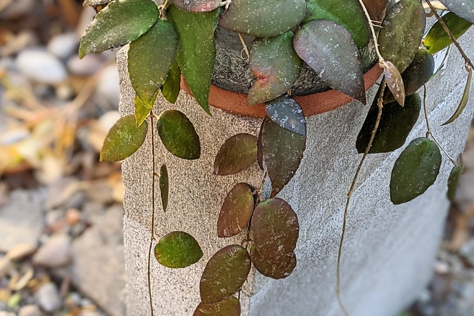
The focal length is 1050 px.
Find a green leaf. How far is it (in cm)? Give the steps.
Location: (196, 49)
Edges: (191, 13), (208, 113)
Apparent size = sqrt((208 - 191)^2 + (113 - 13)^2) = 101 px
True size ≈ 6.0 cm
Depth = focal length * true size / apparent size = 1050 * 6.0 / 101 = 62.4 cm
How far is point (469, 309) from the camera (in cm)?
131.5
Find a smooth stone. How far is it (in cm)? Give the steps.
Location: (41, 66)
Edges: (17, 56), (66, 77)
Apparent size = sqrt((66 - 17)^2 + (77 - 56)^2) = 53 px
True size ≈ 7.3 cm
Depth = focal length * true size / apparent size = 1050 * 7.3 / 53 = 144.6 cm
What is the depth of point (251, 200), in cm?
66.2
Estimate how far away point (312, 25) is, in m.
0.62
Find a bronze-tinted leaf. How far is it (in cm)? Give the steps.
Location: (331, 56)
Edges: (305, 24), (365, 102)
Apparent size = sqrt((365 - 305)^2 + (102 - 24)^2) = 98 px
True size ≈ 5.7 cm
Depth = focal length * true size / apparent size = 1050 * 5.7 / 98 = 61.1 cm
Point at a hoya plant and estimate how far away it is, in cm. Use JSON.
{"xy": [289, 38], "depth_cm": 62.0}
